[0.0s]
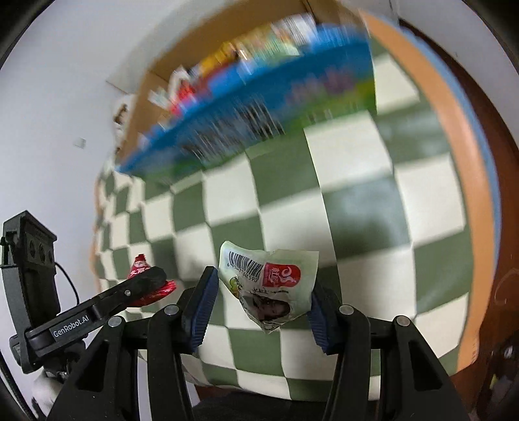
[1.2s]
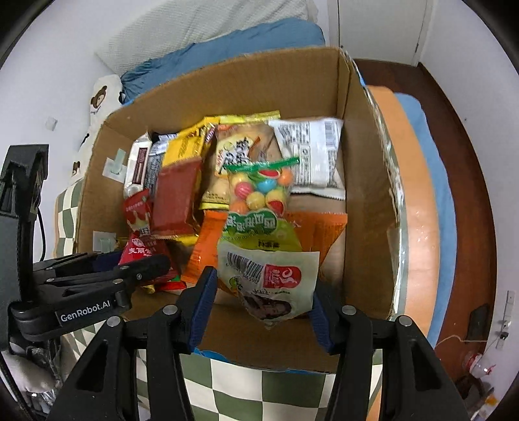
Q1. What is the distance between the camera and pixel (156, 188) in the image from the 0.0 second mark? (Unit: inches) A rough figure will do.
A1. 13 in

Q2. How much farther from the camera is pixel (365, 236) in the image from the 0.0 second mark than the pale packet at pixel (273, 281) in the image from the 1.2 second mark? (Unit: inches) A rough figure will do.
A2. 3 in

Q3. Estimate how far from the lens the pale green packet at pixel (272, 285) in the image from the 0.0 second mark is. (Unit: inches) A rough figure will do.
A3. 4 in

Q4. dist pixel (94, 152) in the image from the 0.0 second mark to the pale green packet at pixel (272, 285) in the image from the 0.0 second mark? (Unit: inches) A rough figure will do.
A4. 54 in

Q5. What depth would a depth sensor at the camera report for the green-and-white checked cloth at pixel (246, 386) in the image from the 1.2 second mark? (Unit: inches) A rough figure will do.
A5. 7 in

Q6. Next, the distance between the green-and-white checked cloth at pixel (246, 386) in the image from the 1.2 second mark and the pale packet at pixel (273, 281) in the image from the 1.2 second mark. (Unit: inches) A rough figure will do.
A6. 8 in

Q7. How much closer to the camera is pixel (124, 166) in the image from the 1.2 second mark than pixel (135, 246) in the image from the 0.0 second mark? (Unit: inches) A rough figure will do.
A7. 3 in

